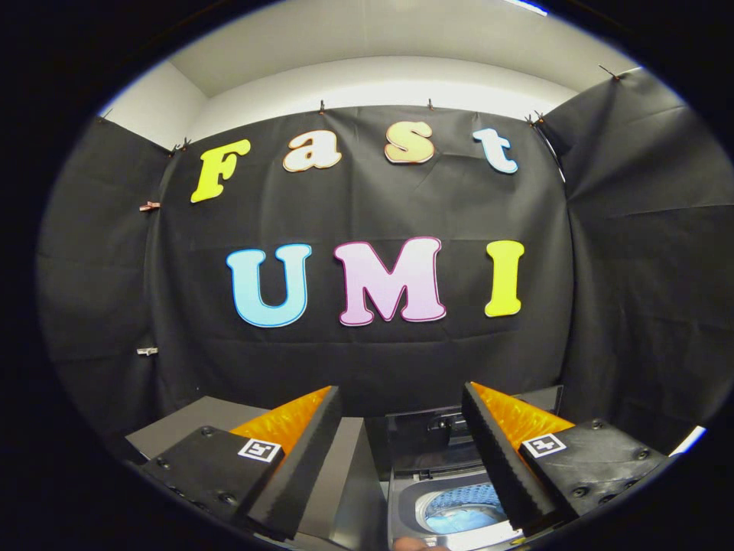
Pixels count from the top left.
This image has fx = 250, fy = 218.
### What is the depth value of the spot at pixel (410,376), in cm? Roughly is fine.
78cm.

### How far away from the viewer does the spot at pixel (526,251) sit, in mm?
797mm.

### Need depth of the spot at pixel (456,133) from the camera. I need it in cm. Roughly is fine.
84cm.

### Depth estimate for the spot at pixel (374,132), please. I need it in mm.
853mm.

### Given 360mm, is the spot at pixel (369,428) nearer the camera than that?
No.

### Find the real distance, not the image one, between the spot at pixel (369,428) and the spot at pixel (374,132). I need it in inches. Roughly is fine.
52in.

